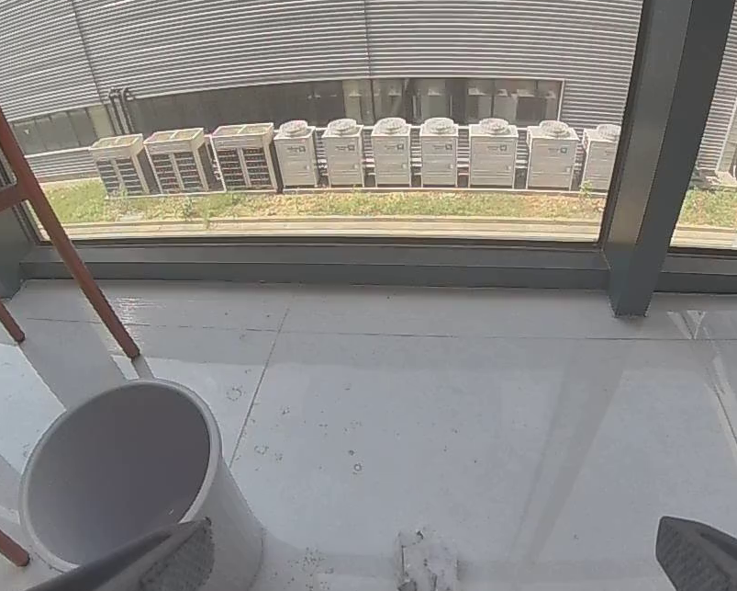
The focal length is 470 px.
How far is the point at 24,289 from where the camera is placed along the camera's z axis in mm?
1121

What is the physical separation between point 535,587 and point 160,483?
1.675ft

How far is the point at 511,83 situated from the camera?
2.532 ft

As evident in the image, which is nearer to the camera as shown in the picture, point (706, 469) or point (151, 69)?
point (706, 469)

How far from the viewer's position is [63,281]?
44.15 inches

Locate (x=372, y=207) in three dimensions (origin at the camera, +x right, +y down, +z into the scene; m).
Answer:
(0.006, -0.182, 0.980)

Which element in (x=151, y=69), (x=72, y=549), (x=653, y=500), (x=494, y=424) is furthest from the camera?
(x=151, y=69)

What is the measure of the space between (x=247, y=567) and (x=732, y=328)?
0.950 metres

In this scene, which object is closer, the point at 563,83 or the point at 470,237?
the point at 563,83

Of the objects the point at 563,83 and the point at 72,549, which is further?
the point at 563,83

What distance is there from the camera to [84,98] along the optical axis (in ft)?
3.027

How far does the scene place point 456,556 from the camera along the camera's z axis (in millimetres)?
560

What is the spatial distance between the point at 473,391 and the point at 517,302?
0.237 metres

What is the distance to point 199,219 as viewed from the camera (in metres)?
1.068

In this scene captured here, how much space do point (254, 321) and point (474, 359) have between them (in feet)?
1.426

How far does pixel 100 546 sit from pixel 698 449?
2.787 feet

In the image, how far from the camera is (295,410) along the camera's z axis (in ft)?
2.526

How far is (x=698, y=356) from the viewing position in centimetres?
74.6

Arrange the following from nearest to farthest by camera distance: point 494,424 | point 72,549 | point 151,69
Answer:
1. point 72,549
2. point 494,424
3. point 151,69

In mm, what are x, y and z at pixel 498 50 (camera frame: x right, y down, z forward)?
(214, -422, 741)

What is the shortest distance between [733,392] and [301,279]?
86.7 cm

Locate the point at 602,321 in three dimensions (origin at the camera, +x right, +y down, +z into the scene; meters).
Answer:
(0.444, 0.049, 0.839)

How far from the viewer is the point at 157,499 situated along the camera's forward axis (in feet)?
2.025
